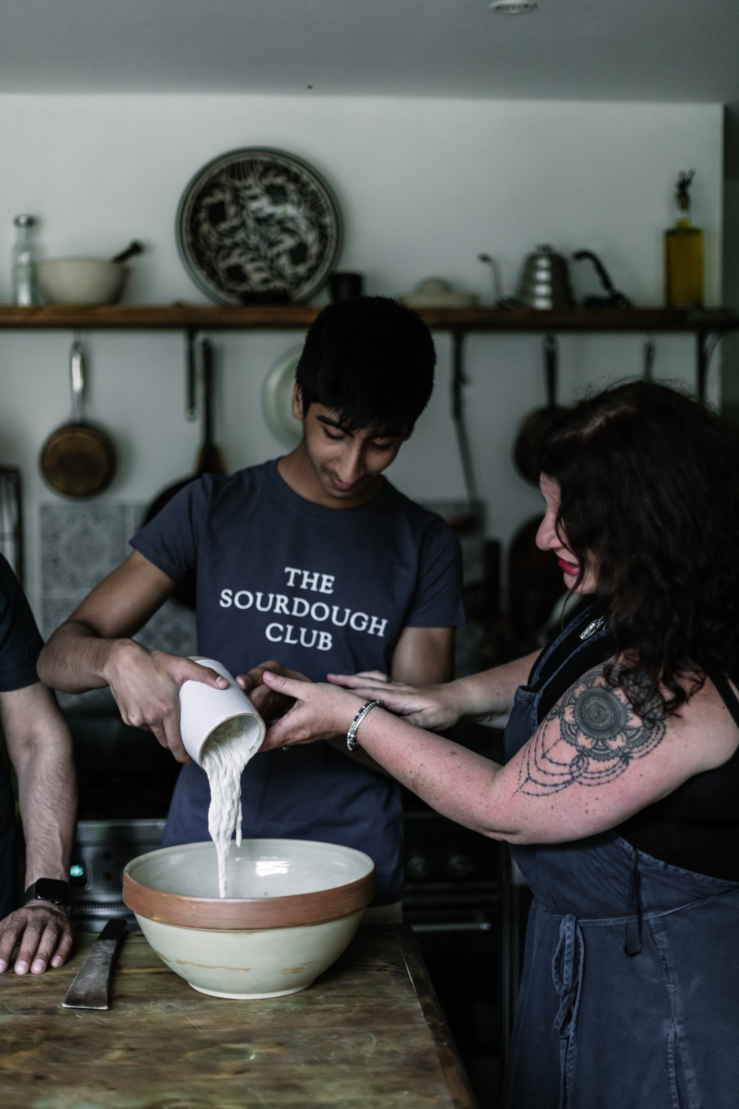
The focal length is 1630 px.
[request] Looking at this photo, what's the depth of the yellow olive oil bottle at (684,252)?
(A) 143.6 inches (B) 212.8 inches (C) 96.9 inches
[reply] (A)
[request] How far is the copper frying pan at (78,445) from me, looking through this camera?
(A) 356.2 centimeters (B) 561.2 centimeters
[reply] (A)
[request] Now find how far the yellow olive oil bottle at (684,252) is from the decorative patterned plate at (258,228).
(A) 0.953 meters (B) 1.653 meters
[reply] (A)
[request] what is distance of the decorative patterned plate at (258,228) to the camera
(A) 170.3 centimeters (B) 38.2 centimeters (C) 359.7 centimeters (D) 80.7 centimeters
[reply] (C)
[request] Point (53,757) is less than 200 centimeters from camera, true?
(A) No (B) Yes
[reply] (A)
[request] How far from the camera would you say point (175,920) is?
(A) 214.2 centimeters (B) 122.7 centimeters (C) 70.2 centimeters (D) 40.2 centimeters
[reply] (A)
